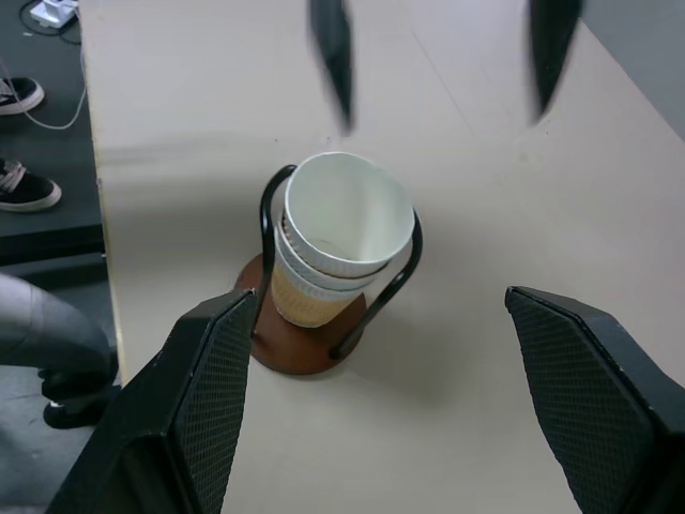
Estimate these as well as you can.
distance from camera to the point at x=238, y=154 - 391 mm
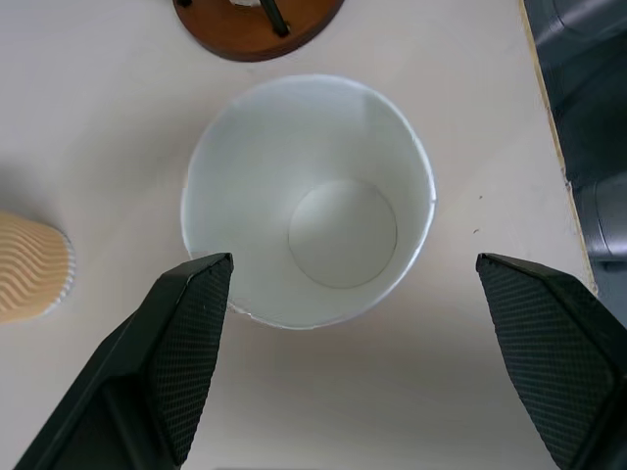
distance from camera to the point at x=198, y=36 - 219 mm
